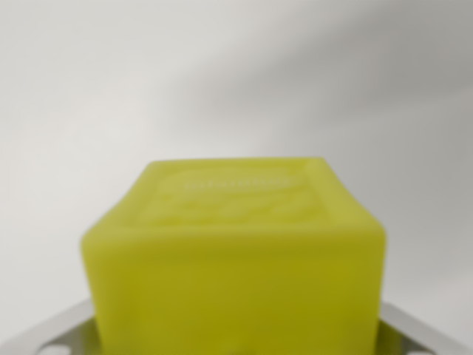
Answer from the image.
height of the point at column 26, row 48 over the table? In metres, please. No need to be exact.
The point at column 26, row 48 is 0.00m above the table.
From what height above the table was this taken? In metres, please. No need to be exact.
The camera is 0.27m above the table.
